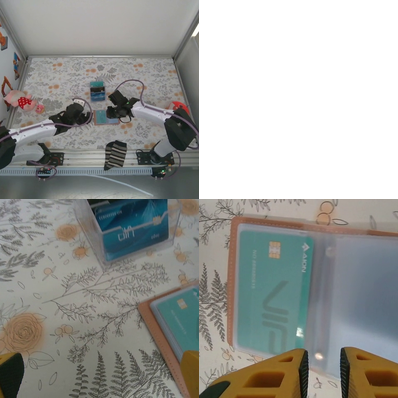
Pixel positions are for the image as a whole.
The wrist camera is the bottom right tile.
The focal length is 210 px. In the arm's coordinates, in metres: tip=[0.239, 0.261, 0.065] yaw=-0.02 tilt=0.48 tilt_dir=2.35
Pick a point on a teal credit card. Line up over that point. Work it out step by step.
Teal credit card: at (272, 293)
Where the gripper would land: (348, 326)
Error right in the picture ≈ -0.052 m
Error up in the picture ≈ 0.020 m
Picture right, in the arm's axes = (cos(yaw), sin(yaw)) = (cos(-0.02), sin(-0.02)) = (1.000, -0.020)
Picture up, in the arm's axes = (-sin(yaw), cos(yaw)) = (0.020, 1.000)
Move = error right · picture right + error up · picture up = -0.052 · (1.000, -0.020) + 0.020 · (0.020, 1.000) = (-0.052, 0.021) m
Target = tip + move = (0.239, 0.261) + (-0.052, 0.021) = (0.187, 0.282) m
Length of the move = √((-0.052)² + 0.021²) = 0.056 m
Lined up before moving (within 0.02 m)? 0.056 ≥ 0.02, so no
